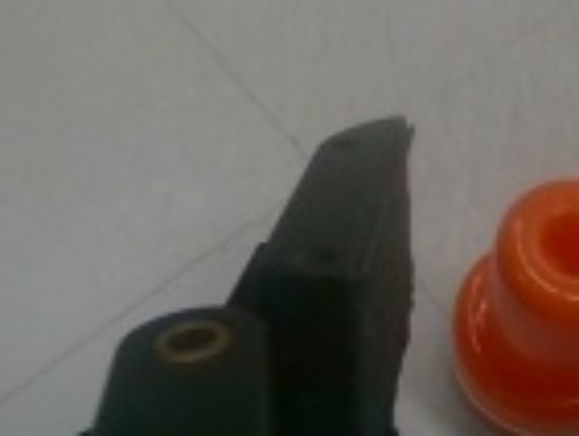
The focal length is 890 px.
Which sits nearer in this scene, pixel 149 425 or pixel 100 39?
pixel 149 425

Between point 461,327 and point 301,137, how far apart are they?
4.6 centimetres

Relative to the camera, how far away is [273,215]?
143 mm

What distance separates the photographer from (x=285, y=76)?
0.154m

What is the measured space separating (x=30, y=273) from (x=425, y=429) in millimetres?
63

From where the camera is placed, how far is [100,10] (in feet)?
0.547

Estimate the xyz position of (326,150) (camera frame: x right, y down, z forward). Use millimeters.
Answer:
(4, -7, 97)

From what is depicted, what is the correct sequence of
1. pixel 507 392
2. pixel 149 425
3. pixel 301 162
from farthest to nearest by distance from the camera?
pixel 301 162, pixel 507 392, pixel 149 425

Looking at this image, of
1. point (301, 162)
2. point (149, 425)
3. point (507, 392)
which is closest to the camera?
point (149, 425)

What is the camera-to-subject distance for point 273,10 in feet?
0.528

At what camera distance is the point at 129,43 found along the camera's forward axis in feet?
0.532

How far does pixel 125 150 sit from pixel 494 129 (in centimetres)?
6.0

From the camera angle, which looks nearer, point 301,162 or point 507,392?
point 507,392

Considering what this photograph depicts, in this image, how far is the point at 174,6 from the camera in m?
0.165

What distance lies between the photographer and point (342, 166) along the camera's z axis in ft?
0.303

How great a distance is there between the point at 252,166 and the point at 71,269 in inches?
1.20

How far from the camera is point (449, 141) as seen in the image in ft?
0.471

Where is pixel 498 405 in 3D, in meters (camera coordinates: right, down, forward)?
(0.027, 0.024, 0.114)

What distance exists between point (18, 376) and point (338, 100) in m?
0.062

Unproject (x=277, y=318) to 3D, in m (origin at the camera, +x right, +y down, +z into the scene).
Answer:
(-0.001, 0.008, 0.076)

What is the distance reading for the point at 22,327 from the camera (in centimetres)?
14.1

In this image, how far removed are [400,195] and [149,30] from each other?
3.36 inches
